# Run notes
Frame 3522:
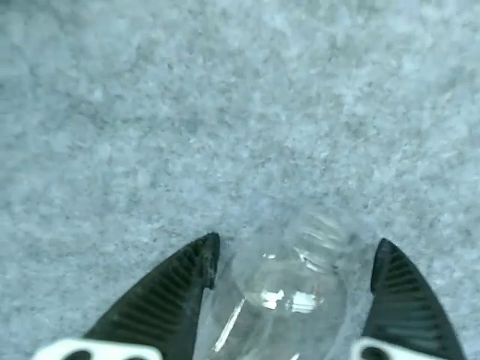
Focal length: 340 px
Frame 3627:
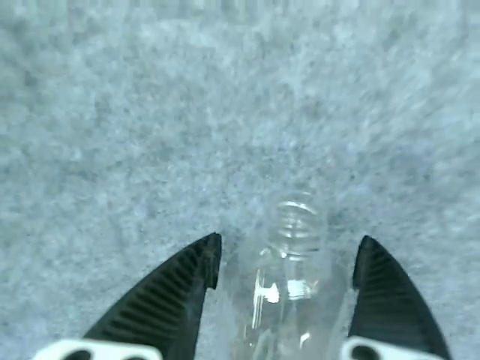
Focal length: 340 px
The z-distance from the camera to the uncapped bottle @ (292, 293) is 125 millimetres.
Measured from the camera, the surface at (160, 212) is 125 millimetres away.
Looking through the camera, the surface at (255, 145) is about 113 millimetres away.
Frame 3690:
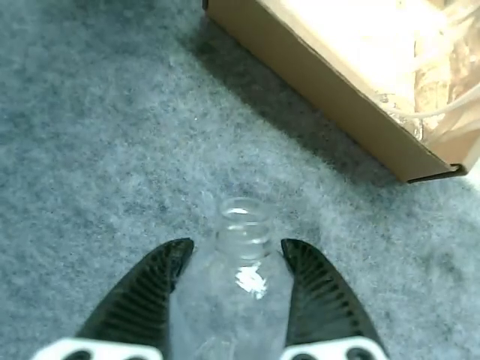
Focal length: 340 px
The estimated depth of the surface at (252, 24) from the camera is 164 millimetres.
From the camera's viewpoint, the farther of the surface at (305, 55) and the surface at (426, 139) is the surface at (426, 139).
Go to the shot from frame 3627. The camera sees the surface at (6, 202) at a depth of 124 millimetres.
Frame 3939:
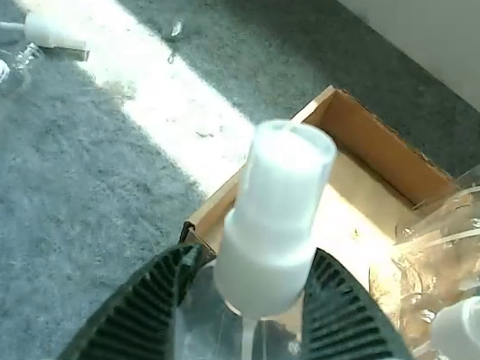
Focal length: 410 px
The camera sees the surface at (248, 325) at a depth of 119 millimetres.
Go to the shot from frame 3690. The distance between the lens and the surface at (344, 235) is 179 millimetres.
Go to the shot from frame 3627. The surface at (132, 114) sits 110 millimetres from the camera.
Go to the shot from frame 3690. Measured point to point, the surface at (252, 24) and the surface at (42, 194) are 128 millimetres apart.
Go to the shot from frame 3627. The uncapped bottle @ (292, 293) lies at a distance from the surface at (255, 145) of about 56 millimetres.
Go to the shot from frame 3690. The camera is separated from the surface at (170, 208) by 167 millimetres.
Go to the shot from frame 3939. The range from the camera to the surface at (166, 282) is 106 millimetres.
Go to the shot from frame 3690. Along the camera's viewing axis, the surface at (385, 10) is 208 millimetres out.
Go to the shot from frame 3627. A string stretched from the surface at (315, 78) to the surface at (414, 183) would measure 51 millimetres.
